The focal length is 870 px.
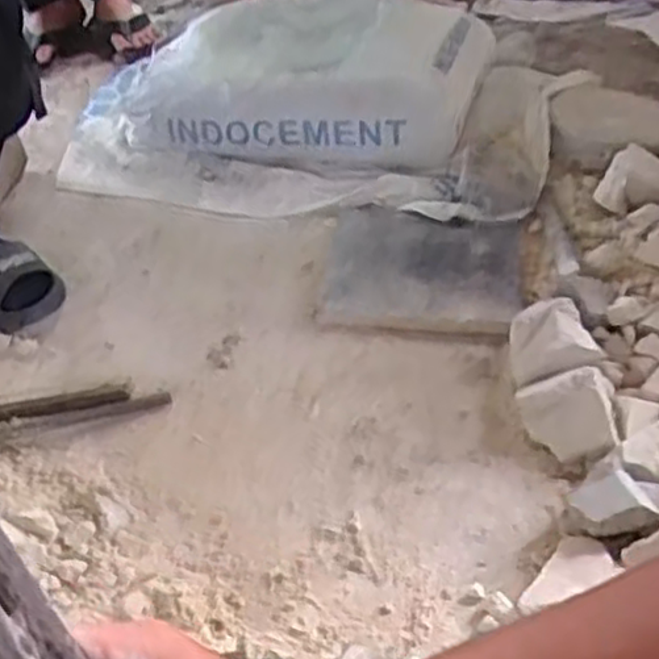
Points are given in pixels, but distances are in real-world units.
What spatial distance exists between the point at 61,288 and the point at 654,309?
2.360ft

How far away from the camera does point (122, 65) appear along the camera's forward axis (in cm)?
162.3

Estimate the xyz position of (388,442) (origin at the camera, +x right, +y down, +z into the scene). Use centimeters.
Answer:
(6.3, 12.1, 92.8)

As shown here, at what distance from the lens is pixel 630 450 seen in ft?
2.760

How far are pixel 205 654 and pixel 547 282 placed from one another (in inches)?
32.45

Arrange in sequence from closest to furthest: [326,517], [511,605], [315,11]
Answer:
[511,605]
[326,517]
[315,11]

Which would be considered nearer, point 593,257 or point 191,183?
point 593,257

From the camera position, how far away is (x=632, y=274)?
3.432ft

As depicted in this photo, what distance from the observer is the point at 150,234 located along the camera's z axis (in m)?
1.186

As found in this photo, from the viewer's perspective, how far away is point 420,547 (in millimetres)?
802

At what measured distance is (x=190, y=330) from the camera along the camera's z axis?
1.045 metres

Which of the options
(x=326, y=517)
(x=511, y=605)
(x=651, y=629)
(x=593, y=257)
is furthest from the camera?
(x=593, y=257)

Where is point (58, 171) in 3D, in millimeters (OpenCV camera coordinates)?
(-426, -248, 1382)

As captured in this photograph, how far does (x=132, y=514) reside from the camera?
2.804 feet

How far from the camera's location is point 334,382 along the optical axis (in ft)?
3.271

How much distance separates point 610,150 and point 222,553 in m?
0.828

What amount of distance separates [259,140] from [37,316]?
0.435 m

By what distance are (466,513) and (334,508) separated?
5.06 inches

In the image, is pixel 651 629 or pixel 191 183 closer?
pixel 651 629

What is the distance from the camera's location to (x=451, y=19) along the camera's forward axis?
1.378 meters

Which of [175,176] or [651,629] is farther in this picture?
[175,176]

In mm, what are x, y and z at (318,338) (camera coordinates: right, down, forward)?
(-13, 11, 1039)

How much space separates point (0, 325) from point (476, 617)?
66.2cm
